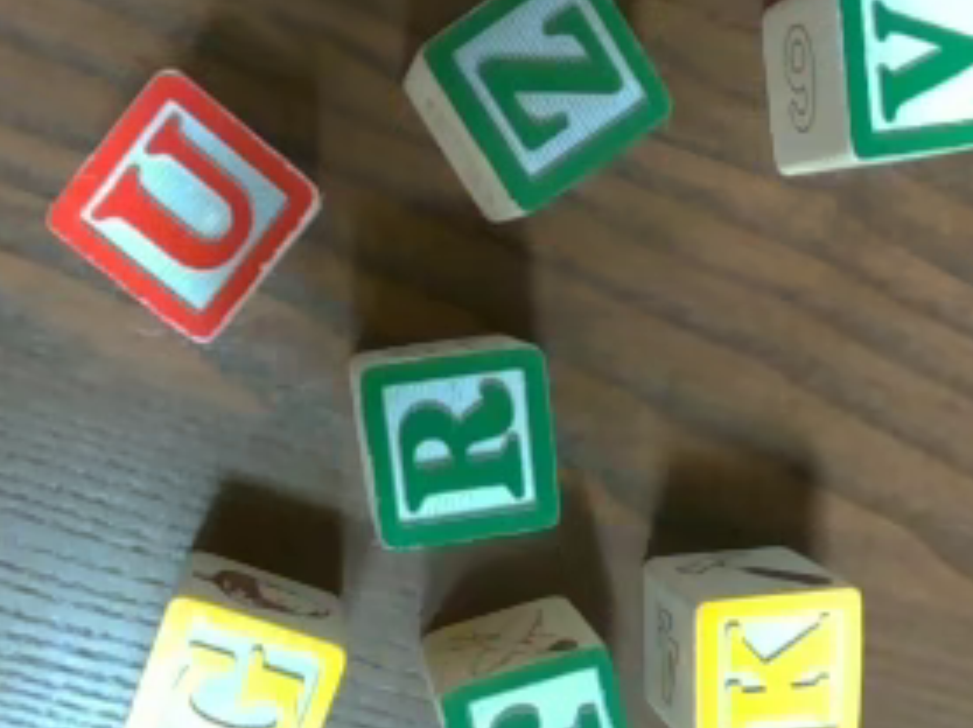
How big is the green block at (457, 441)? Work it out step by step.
Real span ~ 3.2 cm
Edge pixels: (444, 343), (471, 540)
Span in pixels = sqrt((471 - 444)**2 + (540 - 343)**2) = 199 px
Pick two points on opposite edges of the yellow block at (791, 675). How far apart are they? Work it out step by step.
Real span ~ 2.9 cm
Edge pixels: (698, 675), (859, 675)
Span in pixels = 859 - 698 = 161 px
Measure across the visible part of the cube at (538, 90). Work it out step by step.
Real span ~ 3.0 cm
Edge pixels: (482, 5), (594, 174)
Span in pixels = sqrt((594 - 482)**2 + (174 - 5)**2) = 203 px
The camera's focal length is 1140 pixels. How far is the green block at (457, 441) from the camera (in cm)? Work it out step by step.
Depth = focal length * real span / span in pixels = 1140 * 3.2 / 199 = 18.3 cm
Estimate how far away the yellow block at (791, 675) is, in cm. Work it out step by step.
Depth = focal length * real span / span in pixels = 1140 * 2.9 / 161 = 20.5 cm
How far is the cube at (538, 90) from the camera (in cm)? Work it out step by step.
Depth = focal length * real span / span in pixels = 1140 * 3.0 / 203 = 16.8 cm
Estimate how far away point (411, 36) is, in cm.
19.8
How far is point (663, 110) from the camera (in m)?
0.18
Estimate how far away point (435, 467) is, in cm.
18.1
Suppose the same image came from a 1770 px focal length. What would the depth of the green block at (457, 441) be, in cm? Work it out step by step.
Depth = focal length * real span / span in pixels = 1770 * 3.2 / 199 = 28.5 cm
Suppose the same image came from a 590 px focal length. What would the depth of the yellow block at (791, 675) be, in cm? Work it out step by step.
Depth = focal length * real span / span in pixels = 590 * 2.9 / 161 = 10.6 cm
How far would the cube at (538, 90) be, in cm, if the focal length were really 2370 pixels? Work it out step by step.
Depth = focal length * real span / span in pixels = 2370 * 3.0 / 203 = 35.0 cm
